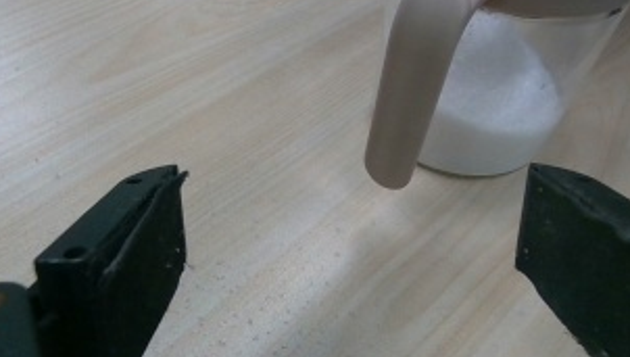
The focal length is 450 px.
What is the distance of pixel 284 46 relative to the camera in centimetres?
23.8

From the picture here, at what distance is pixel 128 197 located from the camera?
0.081 meters

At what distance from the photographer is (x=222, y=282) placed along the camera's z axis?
6.13 inches

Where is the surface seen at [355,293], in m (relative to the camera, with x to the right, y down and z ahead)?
(0.014, 0.039, 0.155)

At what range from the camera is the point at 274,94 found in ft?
0.702

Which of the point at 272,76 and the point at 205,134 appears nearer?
the point at 205,134

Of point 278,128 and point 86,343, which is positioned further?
point 278,128

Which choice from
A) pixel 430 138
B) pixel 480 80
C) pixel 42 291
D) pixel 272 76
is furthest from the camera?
pixel 272 76

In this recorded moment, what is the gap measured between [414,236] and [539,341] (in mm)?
52

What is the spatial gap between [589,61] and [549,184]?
3.65 inches

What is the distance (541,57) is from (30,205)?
7.46 inches

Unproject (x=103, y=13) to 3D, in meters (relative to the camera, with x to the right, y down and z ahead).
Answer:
(-0.120, -0.094, 0.252)

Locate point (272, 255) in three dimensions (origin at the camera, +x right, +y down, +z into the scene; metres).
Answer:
(-0.015, 0.027, 0.163)

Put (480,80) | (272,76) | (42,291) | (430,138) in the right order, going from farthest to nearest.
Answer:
1. (272,76)
2. (430,138)
3. (480,80)
4. (42,291)

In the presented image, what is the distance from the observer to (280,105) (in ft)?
0.690

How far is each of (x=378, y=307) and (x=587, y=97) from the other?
0.155 m

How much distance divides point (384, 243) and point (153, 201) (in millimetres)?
102

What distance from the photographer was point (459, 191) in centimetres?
18.2

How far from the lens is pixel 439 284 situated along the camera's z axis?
0.157m

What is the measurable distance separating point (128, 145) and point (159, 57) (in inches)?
2.37

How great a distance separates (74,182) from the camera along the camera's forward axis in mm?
179

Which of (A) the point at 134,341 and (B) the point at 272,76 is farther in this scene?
(B) the point at 272,76

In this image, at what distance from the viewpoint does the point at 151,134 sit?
0.645 feet
